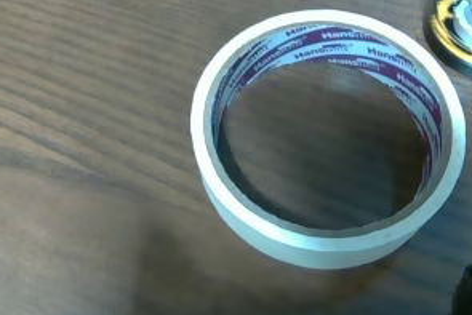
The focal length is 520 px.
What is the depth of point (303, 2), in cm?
22.8
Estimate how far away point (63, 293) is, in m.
0.177
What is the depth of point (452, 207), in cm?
18.0
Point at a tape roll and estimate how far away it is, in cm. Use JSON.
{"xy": [327, 35], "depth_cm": 19.7}
